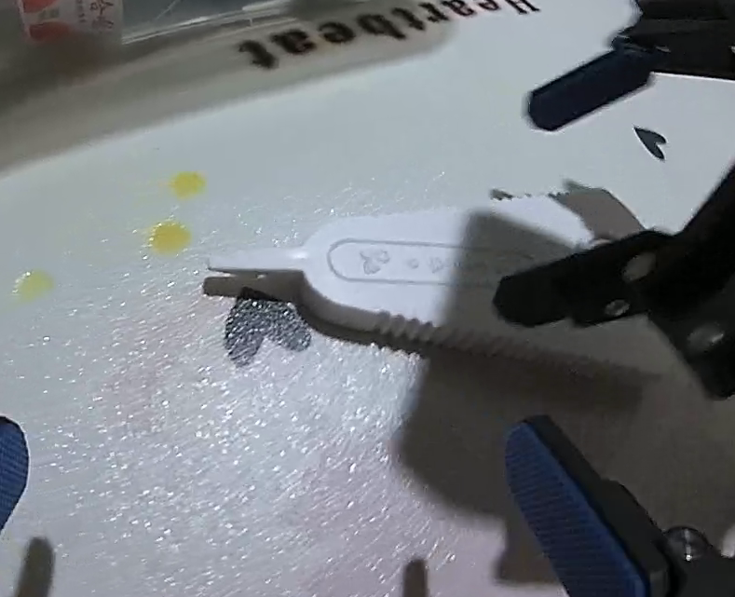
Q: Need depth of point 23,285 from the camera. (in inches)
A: 7.0 in.
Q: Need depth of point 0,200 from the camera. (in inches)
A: 7.5 in.
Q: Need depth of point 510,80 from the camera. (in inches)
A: 11.6 in.
